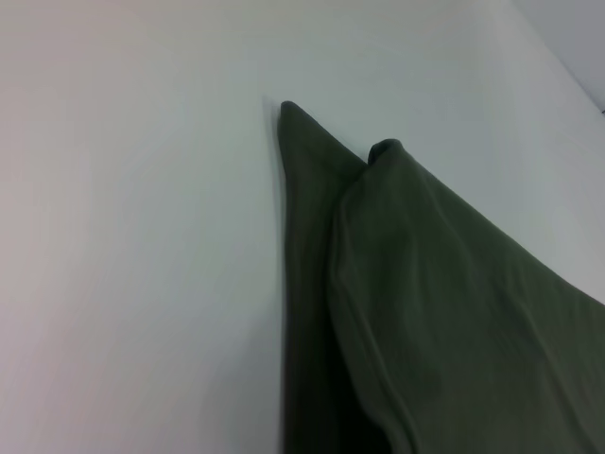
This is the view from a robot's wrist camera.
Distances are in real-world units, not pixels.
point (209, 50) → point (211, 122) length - 5 centimetres.
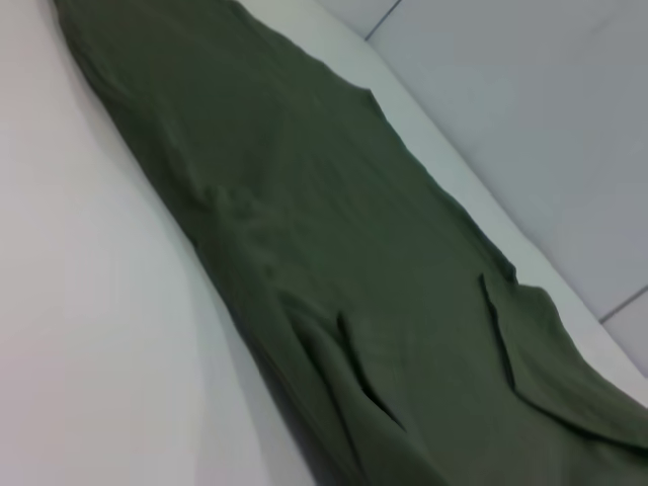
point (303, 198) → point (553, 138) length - 75 centimetres.
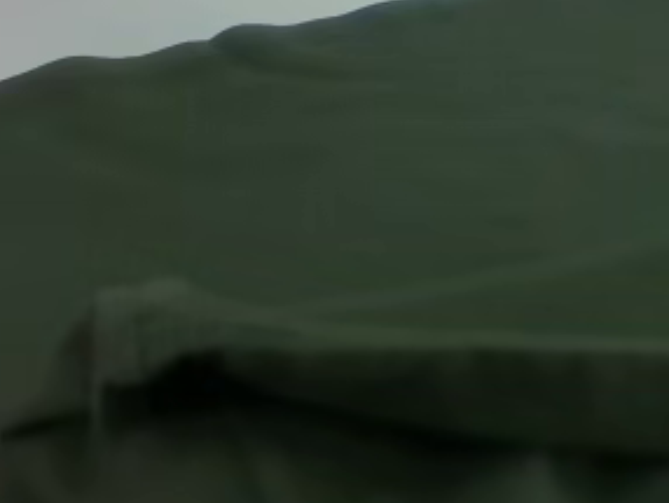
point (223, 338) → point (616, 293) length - 12 centimetres.
